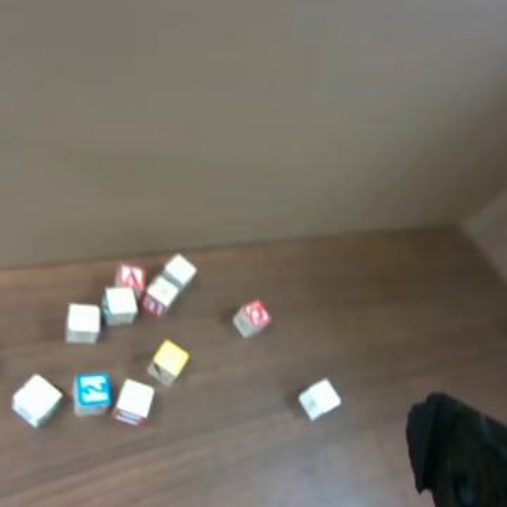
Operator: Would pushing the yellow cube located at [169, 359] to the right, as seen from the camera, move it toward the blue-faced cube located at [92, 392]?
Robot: No.
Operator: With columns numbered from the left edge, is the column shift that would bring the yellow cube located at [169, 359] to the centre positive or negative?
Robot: Positive.
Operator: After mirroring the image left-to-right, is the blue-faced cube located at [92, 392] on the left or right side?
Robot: Right.
